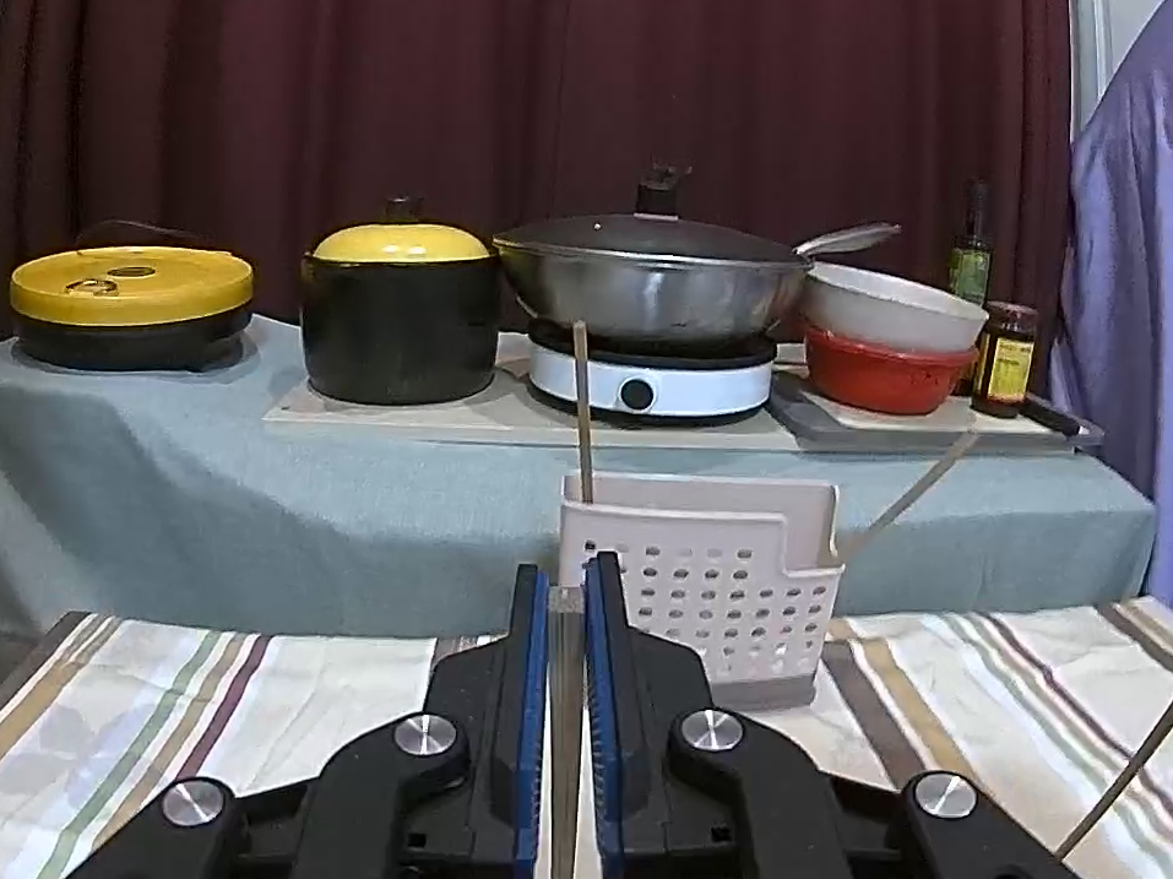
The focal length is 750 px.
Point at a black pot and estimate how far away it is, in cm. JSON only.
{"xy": [402, 300], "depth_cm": 70.5}
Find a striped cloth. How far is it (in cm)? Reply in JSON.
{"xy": [1042, 721], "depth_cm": 42.7}
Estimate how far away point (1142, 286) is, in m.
0.776
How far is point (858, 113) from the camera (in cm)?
104.9
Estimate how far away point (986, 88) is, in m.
0.940
